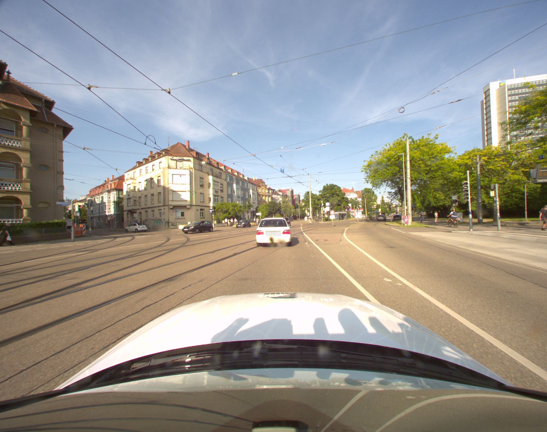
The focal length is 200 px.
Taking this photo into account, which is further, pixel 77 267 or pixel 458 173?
pixel 458 173

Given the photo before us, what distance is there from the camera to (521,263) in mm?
5908

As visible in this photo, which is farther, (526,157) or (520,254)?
(526,157)

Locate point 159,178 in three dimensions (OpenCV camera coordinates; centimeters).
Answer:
(-2384, -731, 4152)

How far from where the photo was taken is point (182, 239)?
16.0 m

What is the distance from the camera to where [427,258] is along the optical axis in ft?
22.6

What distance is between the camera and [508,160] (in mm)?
23773

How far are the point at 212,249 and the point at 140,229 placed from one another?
2874cm

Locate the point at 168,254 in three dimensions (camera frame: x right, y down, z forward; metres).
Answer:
(-4.81, 1.72, 9.03)

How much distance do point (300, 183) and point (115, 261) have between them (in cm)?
1808

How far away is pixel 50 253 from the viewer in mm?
10466

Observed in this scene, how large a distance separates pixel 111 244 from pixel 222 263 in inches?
462

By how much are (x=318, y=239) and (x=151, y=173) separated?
43.5 m

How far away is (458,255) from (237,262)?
307 inches

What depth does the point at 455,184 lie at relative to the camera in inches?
1323

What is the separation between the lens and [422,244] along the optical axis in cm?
1000

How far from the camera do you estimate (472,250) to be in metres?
8.05

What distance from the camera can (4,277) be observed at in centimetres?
583

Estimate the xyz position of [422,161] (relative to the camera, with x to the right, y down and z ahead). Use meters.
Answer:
(19.13, -6.92, 26.98)

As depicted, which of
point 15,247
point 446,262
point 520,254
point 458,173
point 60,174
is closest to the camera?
point 446,262

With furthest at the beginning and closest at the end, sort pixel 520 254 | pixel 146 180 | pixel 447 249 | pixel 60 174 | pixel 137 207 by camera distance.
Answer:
pixel 137 207
pixel 146 180
pixel 60 174
pixel 447 249
pixel 520 254

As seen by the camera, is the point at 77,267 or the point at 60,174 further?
the point at 60,174

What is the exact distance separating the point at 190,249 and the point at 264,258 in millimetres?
4757
